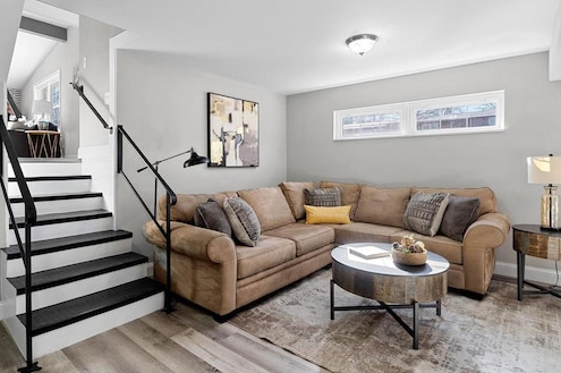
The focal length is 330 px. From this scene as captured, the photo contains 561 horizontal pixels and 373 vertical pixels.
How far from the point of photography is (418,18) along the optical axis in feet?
8.87

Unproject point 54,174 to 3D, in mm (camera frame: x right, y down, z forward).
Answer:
(-2801, -158, 3889)

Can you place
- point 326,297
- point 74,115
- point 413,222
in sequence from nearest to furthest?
1. point 326,297
2. point 413,222
3. point 74,115

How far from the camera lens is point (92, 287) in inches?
103

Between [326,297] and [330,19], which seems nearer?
[330,19]

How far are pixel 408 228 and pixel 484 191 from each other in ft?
2.93

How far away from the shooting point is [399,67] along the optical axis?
4.14 meters

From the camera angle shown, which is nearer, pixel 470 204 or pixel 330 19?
pixel 330 19

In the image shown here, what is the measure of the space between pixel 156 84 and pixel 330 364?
3.19 meters

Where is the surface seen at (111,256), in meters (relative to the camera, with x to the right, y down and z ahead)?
(-1.58, 0.65, 3.00)

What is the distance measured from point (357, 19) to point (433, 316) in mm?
2508

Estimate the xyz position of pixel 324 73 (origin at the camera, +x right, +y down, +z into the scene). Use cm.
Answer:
(57, -151, 432)

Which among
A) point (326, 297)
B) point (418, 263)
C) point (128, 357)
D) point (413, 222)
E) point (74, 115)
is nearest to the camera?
point (128, 357)

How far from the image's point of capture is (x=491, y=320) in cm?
280

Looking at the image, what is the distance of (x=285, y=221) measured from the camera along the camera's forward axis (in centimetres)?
428

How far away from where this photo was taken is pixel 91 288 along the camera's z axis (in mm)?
2619

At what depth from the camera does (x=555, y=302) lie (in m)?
3.18

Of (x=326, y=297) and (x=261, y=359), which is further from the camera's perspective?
(x=326, y=297)

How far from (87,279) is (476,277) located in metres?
3.37

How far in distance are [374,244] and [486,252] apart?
39.1 inches

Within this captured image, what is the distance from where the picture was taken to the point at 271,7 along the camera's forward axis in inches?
95.9

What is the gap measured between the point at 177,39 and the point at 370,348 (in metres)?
3.04

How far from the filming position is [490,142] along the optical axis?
3.96 metres
